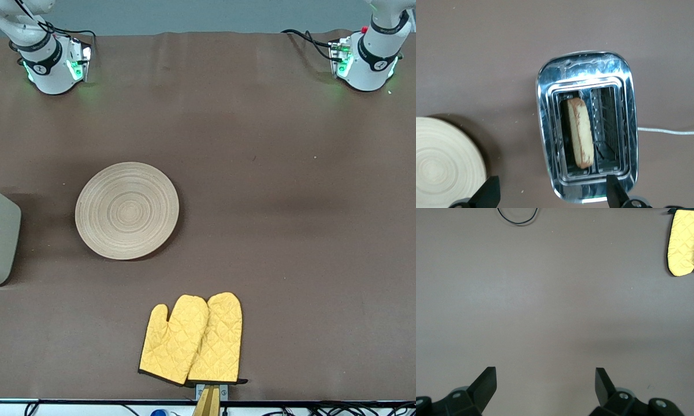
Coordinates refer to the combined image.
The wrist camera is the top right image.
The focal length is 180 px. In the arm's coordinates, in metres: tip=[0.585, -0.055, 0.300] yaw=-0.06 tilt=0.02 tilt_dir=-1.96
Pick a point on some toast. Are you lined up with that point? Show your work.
Toast: at (580, 133)
Where the gripper would land: (558, 139)
Offset right in the image ≈ 0.032 m
Offset up in the image ≈ 0.018 m
Image right, in the arm's axes = (cos(yaw), sin(yaw)) = (cos(-0.06), sin(-0.06)) = (0.998, -0.060)
Image up, in the arm's axes = (-sin(yaw), cos(yaw)) = (0.060, 0.998)
Move = offset right · image right + offset up · image up = 0.032 · (0.998, -0.060) + 0.018 · (0.060, 0.998) = (0.033, 0.016) m
Target = tip + move = (0.585, -0.055) + (0.033, 0.016) = (0.618, -0.039) m
Length of the move = √(0.033² + 0.016²) = 0.037 m
Lined up (within 0.02 m)? 0.037 ≥ 0.02, so no
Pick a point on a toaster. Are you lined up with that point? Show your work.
Toaster: at (585, 70)
Where the gripper would land: (558, 139)
Offset right in the image ≈ 0.043 m
Offset up in the image ≈ 0.107 m
Image right, in the arm's axes = (cos(yaw), sin(yaw)) = (cos(-0.06), sin(-0.06)) = (0.998, -0.060)
Image up, in the arm's axes = (-sin(yaw), cos(yaw)) = (0.060, 0.998)
Move = offset right · image right + offset up · image up = 0.043 · (0.998, -0.060) + 0.107 · (0.060, 0.998) = (0.049, 0.104) m
Target = tip + move = (0.585, -0.055) + (0.049, 0.104) = (0.634, 0.049) m
Length of the move = √(0.049² + 0.104²) = 0.115 m
Lined up (within 0.02 m)? 0.115 ≥ 0.02, so no
